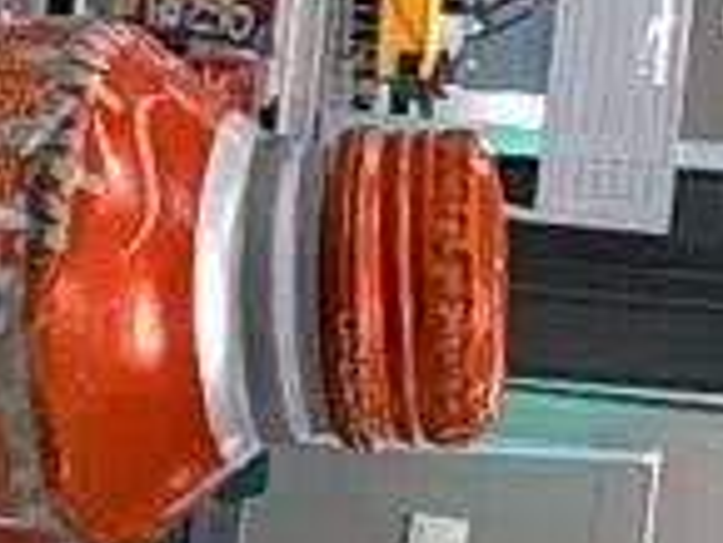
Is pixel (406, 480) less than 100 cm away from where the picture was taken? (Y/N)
N

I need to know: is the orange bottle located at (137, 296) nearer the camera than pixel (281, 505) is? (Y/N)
Y

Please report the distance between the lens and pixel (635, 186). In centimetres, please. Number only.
156.9

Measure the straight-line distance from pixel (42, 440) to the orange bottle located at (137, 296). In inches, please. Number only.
0.7

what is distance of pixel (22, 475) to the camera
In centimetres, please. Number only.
12.2

